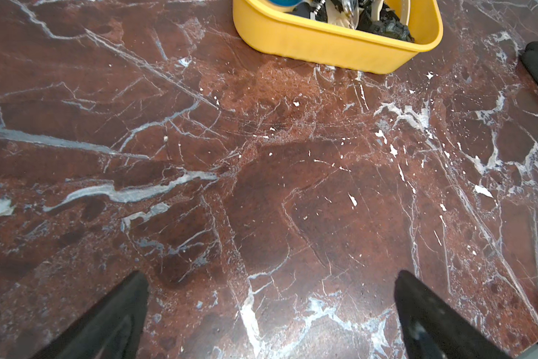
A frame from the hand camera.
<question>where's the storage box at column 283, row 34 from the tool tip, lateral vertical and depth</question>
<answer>Right by 1 centimeter, up by 7 centimeters, forward by 20 centimeters</answer>
